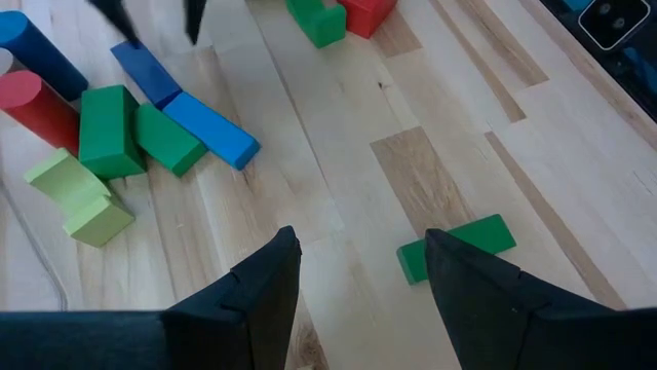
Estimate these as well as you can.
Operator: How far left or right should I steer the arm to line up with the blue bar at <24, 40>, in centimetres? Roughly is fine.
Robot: From here, 22 centimetres left.
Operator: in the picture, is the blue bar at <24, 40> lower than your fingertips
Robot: No.
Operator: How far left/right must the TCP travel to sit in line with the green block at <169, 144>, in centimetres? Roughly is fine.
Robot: I'd say 13 centimetres left.
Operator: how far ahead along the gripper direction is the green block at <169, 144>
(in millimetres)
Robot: About 139 millimetres along the axis.
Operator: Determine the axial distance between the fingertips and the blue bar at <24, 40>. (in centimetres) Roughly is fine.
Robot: Approx. 14 centimetres.
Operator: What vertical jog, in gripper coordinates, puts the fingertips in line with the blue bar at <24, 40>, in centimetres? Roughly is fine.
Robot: Move the gripper 7 centimetres up.
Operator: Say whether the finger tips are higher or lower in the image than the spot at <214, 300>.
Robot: The finger tips are higher in the image.
